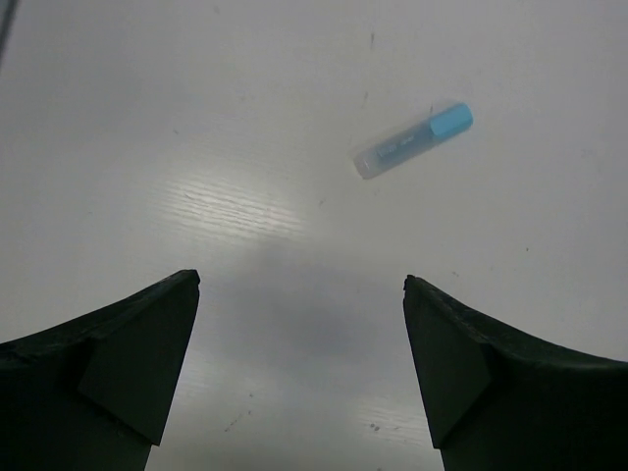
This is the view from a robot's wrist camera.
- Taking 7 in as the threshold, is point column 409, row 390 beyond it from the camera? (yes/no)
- yes
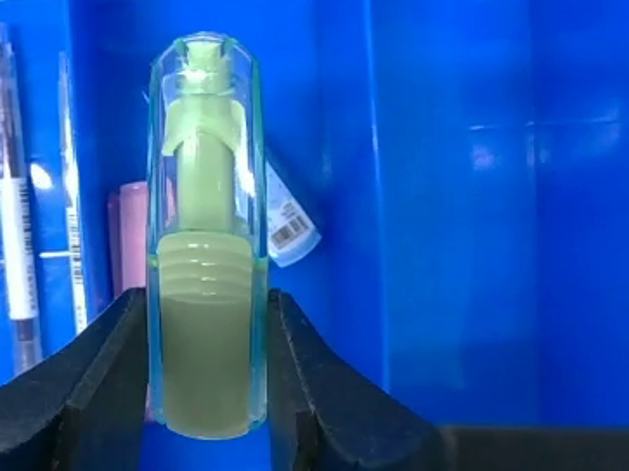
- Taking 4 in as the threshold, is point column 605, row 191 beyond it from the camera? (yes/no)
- yes
